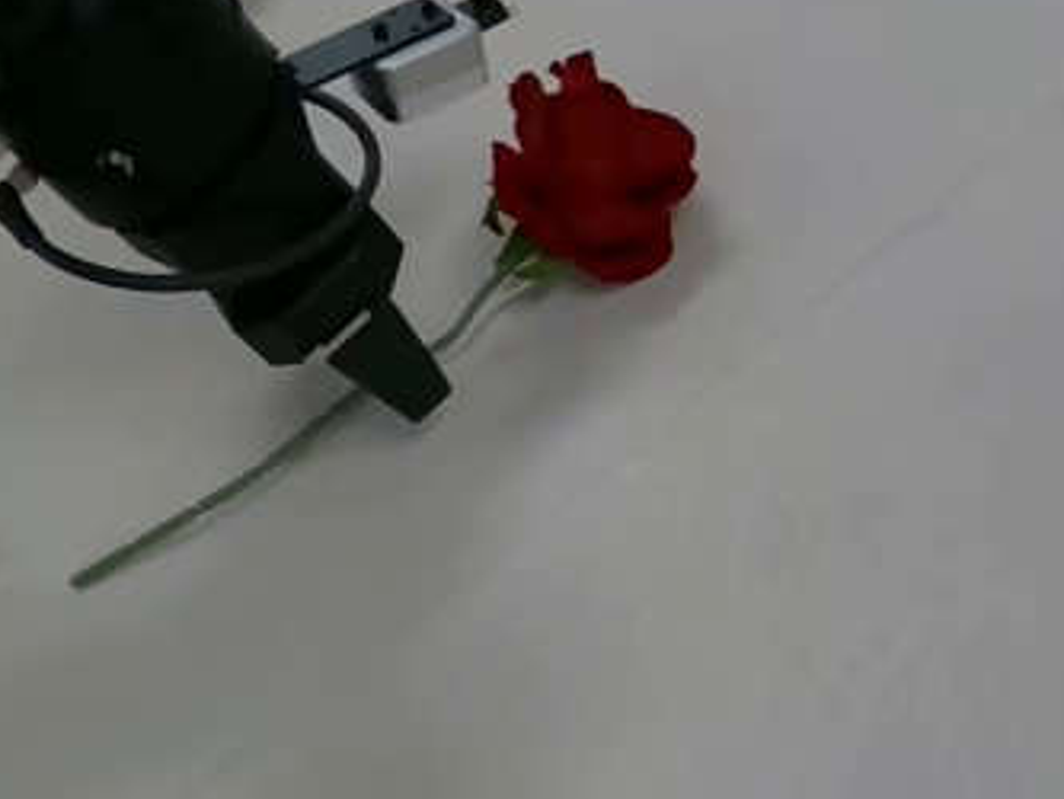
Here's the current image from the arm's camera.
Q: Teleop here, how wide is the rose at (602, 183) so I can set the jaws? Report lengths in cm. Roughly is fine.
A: About 7cm across.
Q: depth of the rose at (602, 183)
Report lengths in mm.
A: It's about 481mm away.
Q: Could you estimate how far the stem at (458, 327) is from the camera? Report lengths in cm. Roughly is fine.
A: Estimated at 53cm.
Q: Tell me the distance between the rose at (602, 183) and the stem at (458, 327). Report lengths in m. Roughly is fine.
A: It comes to 0.09m.
